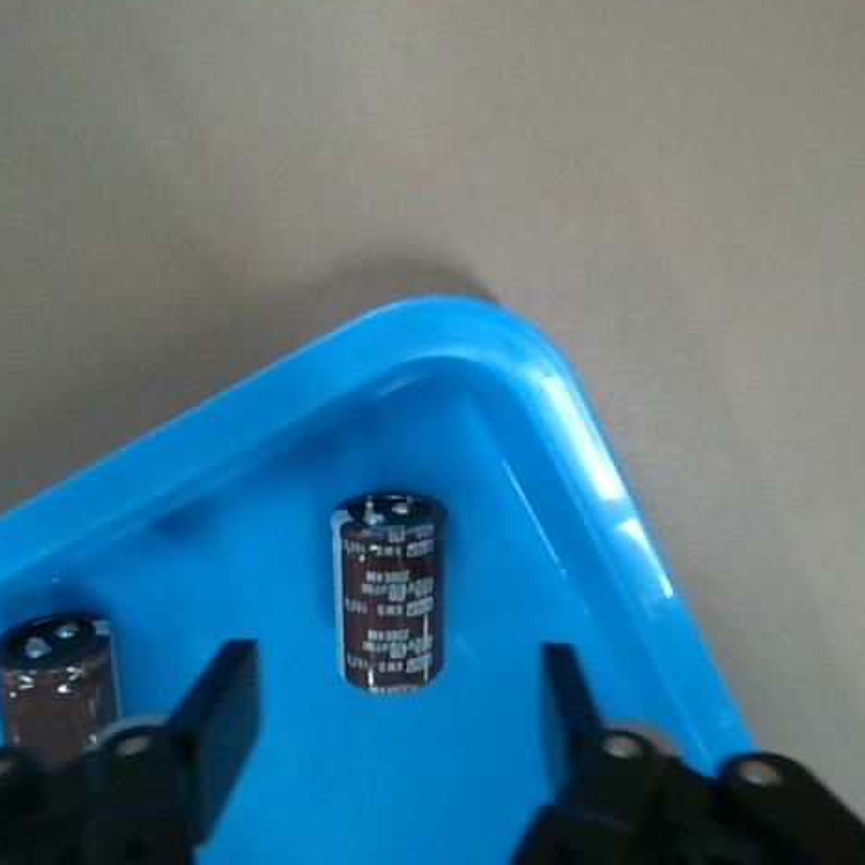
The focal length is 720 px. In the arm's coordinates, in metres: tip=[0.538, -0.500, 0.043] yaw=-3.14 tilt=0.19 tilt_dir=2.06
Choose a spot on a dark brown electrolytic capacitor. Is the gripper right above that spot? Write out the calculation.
Dark brown electrolytic capacitor: at (389, 533)
Going straight down, the gripper lands at: (395, 668)
Error right in the picture ≈ 0.000 m
Error up in the picture ≈ 0.036 m
Picture right, in the arm's axes = (cos(yaw), sin(yaw)) = (cos(-3.14), sin(-3.14)) = (-1.000, -0.002)
Picture up, in the arm's axes = (-sin(yaw), cos(yaw)) = (0.002, -1.000)
Move = error right · picture right + error up · picture up = 0.000 · (-1.000, -0.002) + 0.036 · (0.002, -1.000) = (0.000, -0.036) m
New position = tip + move = (0.538, -0.500) + (0.000, -0.036) = (0.538, -0.536) m
Length of the move = √(0.000² + (-0.036)²) = 0.036 m
Lined up (within 0.02 m)? 0.036 ≥ 0.02, so no
